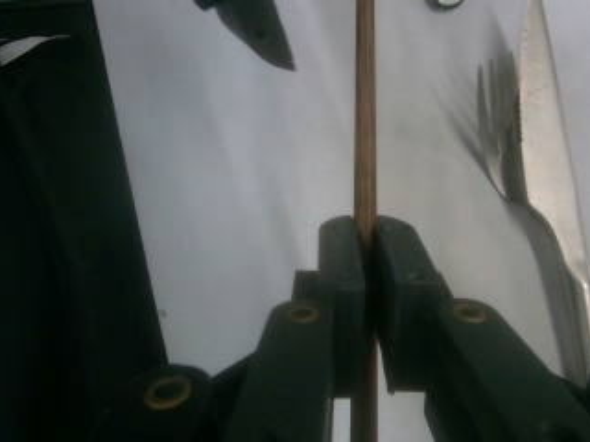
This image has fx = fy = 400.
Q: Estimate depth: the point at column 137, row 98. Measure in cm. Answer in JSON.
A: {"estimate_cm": 18.0}
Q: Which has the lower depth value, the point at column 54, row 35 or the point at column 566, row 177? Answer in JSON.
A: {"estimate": "point at column 566, row 177"}
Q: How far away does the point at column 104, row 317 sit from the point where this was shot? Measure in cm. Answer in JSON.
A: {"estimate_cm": 17.8}
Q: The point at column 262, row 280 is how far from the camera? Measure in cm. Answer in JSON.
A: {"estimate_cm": 16.3}
